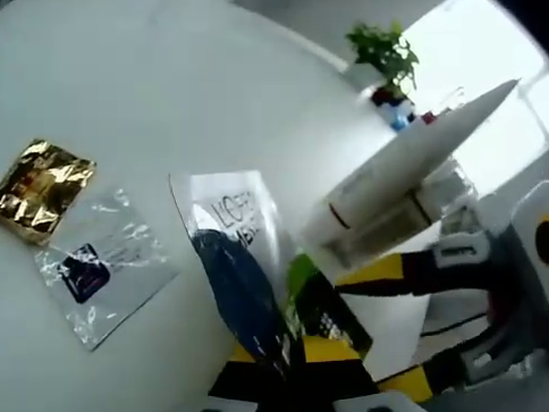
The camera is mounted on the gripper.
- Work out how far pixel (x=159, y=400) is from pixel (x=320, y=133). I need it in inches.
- ~13.1 in
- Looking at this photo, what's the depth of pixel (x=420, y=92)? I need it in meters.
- ~1.738 m
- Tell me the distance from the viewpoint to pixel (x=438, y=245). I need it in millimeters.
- ~136 mm
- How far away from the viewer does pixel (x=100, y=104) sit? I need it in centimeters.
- ~14.0 cm
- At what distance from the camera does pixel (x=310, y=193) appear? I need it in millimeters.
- ~220 mm
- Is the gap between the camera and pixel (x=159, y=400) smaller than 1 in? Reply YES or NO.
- NO
